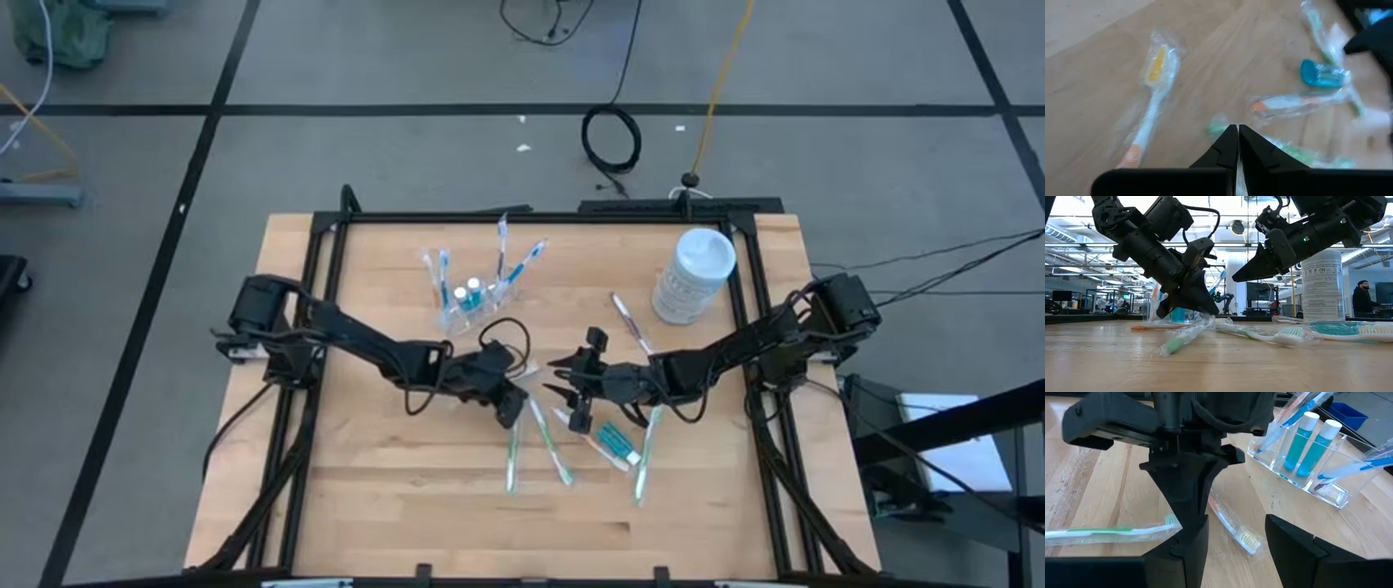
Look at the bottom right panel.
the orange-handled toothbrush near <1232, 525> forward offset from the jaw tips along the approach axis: 9.6 centimeters
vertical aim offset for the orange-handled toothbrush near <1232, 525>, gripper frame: 6.2 centimeters down
